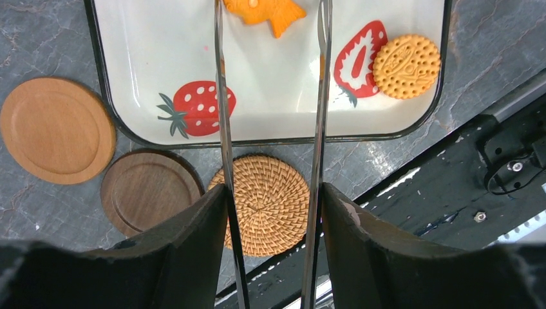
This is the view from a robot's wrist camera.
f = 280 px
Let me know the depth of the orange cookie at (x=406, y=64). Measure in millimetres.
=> 210
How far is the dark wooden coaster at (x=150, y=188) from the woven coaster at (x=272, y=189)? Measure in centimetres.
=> 10.6
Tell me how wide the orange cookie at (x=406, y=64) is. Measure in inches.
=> 1.9
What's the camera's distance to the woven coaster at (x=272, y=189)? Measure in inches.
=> 9.7
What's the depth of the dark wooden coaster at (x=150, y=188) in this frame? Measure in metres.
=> 0.243
